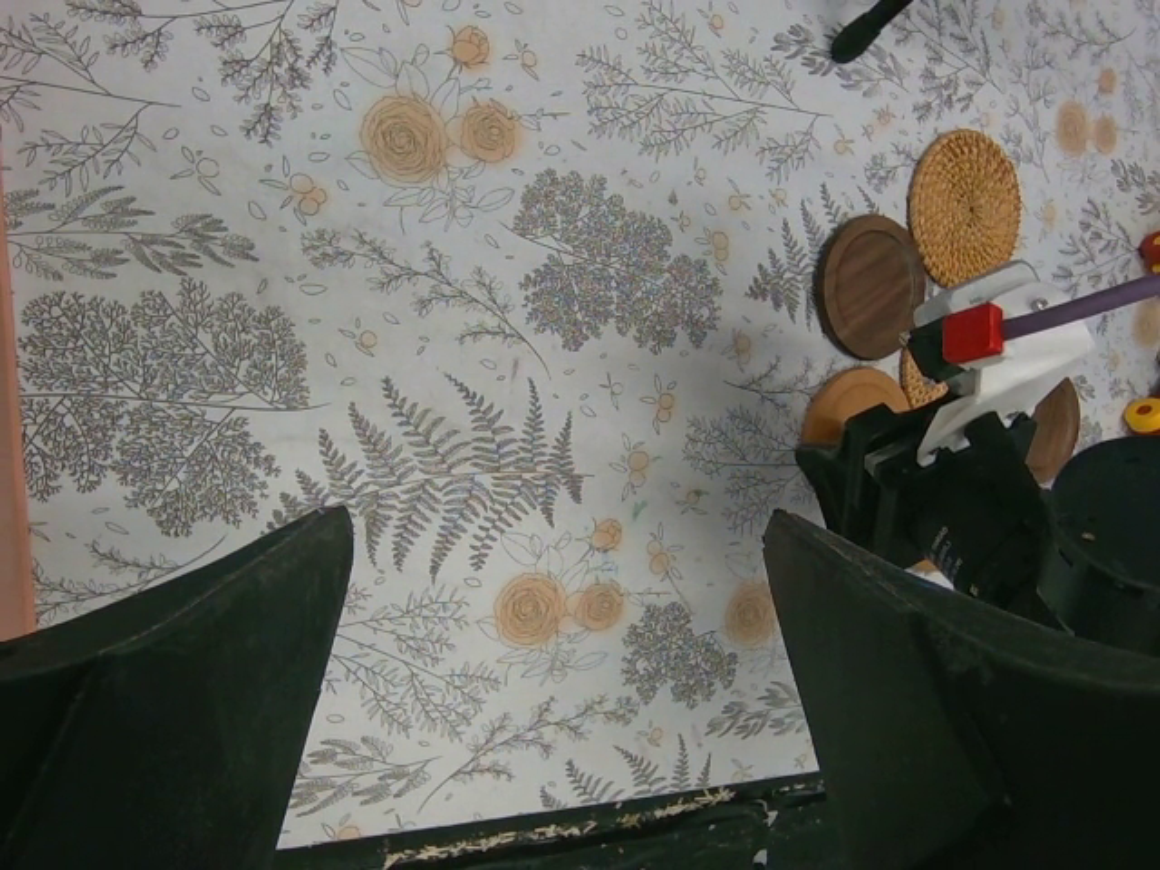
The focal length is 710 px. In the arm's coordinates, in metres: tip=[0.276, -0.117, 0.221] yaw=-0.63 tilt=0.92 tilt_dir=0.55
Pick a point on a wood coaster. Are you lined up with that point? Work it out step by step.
Wood coaster: at (872, 272)
Spot straight below the gripper: (371, 460)
Offset right in the image ~ 0.304 m
Offset up in the image ~ 0.110 m
Image right, in the arm's axes = (cos(yaw), sin(yaw)) = (cos(-0.63), sin(-0.63)) = (0.808, -0.589)
Image up, in the arm's axes = (-sin(yaw), cos(yaw)) = (0.589, 0.808)
Move = offset right * image right + offset up * image up = 0.304 * (0.808, -0.589) + 0.110 * (0.589, 0.808) = (0.310, -0.090) m
New position = tip + move = (0.276, -0.117) + (0.310, -0.090) = (0.586, -0.207) m
Distance to move = sqrt(0.310**2 + (-0.090)**2) = 0.323 m
Lined up (within 0.02 m)? 0.323 >= 0.02, so no
